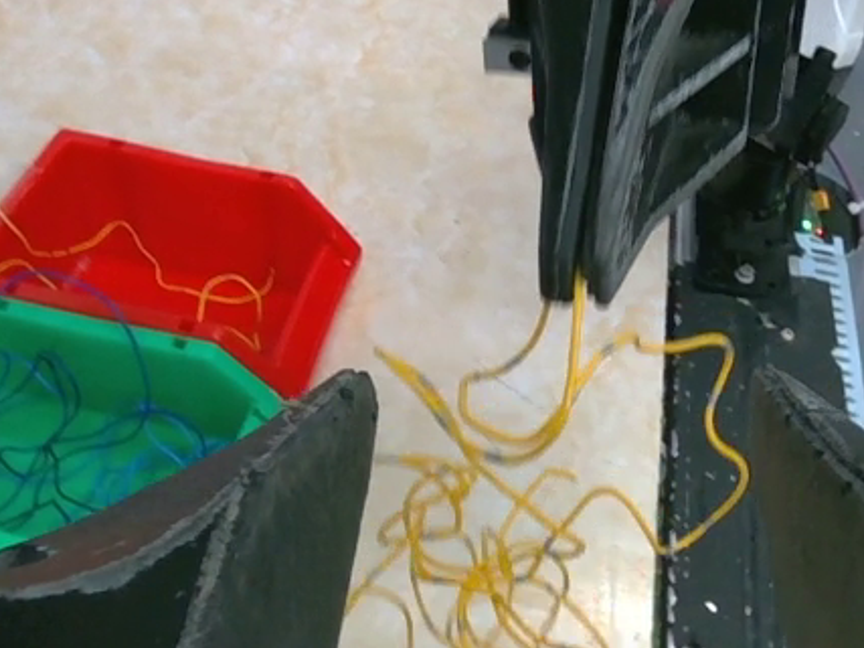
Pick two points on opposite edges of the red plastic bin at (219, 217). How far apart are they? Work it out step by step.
Real span ≈ 18.2 cm
Edge pixels: (23, 177), (337, 307)
Span in the image = √((337 - 23)² + (307 - 177)²) = 340 px
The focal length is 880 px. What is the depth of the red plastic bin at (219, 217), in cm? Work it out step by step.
Distance = focal length × real span / span in the image = 880 × 18.2 / 340 = 47.1 cm
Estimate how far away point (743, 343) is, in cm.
57.9
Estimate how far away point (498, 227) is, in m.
0.614
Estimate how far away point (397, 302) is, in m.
0.560
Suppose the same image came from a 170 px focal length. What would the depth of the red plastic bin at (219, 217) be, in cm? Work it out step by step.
Distance = focal length × real span / span in the image = 170 × 18.2 / 340 = 9.1 cm
